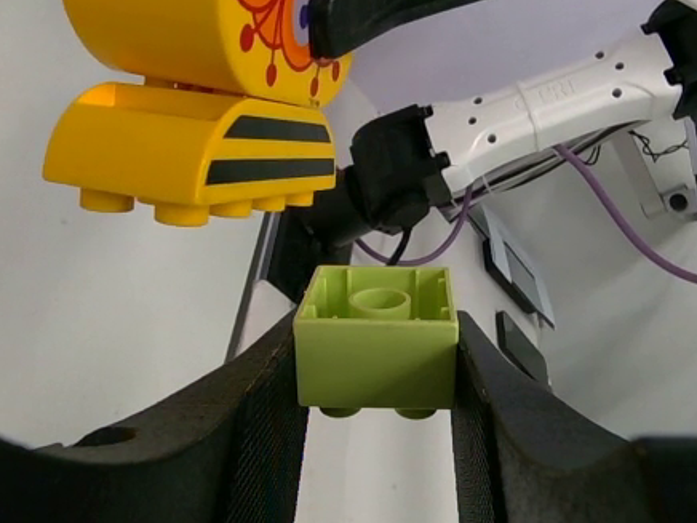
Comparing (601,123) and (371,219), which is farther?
(371,219)

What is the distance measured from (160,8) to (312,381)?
0.071 meters

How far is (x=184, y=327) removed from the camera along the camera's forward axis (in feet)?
1.398

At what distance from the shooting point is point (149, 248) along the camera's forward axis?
42.9 cm

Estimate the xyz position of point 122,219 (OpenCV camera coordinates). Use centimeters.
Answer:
(-14.6, -2.7, 41.9)

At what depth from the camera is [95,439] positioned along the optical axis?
3.14 inches

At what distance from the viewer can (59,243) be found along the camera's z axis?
1.229 feet

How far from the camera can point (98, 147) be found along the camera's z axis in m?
0.111

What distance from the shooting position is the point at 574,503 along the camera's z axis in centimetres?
4.3

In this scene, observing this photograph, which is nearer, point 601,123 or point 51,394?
point 51,394

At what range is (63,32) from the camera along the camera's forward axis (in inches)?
17.39

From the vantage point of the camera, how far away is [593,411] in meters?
1.476

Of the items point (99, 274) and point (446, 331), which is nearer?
point (446, 331)

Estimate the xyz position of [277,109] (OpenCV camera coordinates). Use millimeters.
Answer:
(-14, -30, 126)

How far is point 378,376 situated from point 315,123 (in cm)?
6.0

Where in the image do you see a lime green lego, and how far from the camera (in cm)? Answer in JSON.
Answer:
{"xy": [376, 339], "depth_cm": 11.8}

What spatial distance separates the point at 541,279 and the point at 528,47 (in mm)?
485

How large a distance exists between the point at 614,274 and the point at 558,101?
79.9 centimetres
